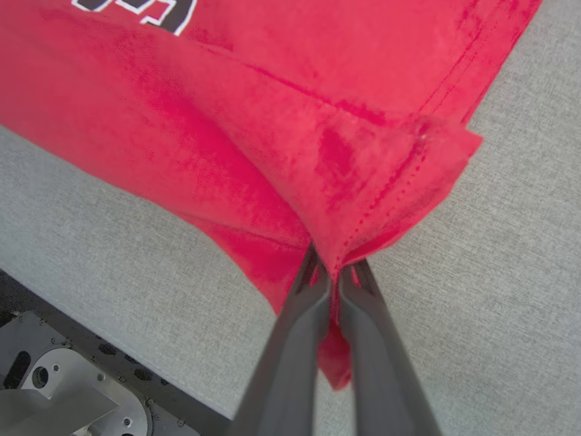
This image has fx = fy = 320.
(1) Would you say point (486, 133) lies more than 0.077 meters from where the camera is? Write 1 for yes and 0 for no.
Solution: 1
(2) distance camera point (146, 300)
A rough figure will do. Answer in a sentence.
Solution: It's 0.20 meters away.
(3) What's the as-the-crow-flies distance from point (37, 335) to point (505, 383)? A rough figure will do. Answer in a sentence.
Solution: That's roughly 0.55 meters.
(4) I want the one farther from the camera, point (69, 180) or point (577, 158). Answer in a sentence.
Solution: Point (69, 180) is further away.
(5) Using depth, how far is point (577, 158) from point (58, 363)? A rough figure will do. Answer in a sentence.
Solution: I get 0.57 meters.
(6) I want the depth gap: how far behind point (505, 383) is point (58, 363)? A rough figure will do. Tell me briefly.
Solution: About 0.28 meters.
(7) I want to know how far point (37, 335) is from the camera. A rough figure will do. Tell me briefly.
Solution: About 0.45 meters.
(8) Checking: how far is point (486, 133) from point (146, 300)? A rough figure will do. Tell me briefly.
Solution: Straight line: 0.22 meters.
